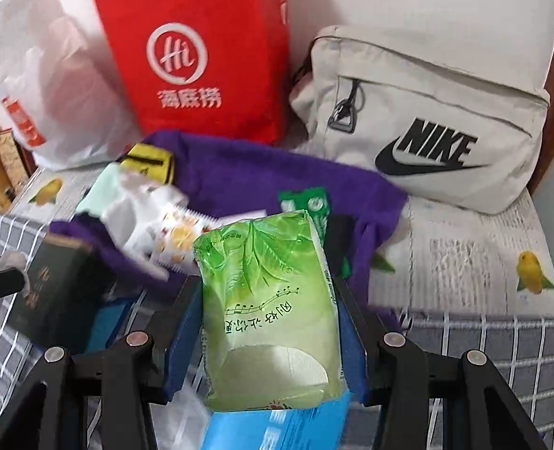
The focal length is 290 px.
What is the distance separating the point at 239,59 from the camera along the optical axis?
28.8cm

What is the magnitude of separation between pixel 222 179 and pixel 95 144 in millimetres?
226

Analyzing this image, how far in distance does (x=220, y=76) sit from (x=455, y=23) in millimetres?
360

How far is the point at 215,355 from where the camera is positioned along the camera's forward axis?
98 millimetres

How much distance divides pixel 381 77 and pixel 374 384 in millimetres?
302

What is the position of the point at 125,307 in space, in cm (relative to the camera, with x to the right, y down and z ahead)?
(-15.7, 8.9, 26.6)

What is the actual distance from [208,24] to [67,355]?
1.063 feet

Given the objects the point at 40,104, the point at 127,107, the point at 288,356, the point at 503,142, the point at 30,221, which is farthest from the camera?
the point at 127,107

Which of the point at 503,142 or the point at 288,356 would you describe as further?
the point at 503,142

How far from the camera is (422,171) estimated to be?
300 millimetres

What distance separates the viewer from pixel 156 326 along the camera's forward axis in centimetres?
8.4

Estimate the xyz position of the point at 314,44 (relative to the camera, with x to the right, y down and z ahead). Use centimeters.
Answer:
(4.8, -21.9, 30.3)

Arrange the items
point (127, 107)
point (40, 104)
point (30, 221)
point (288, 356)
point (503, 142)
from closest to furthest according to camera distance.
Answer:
point (288, 356) < point (503, 142) < point (40, 104) < point (30, 221) < point (127, 107)

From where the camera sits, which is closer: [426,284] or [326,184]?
[426,284]

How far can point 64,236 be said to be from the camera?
0.831 feet

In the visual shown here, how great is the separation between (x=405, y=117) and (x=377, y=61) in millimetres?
69

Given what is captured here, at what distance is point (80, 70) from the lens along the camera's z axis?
31.6 centimetres

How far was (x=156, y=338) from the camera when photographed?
78mm

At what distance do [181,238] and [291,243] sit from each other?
197 millimetres

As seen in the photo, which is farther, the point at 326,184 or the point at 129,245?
the point at 326,184

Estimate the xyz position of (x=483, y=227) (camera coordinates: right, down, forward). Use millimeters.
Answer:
(264, 7, 303)

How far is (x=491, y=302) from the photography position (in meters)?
0.242

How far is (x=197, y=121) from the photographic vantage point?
14.72 inches
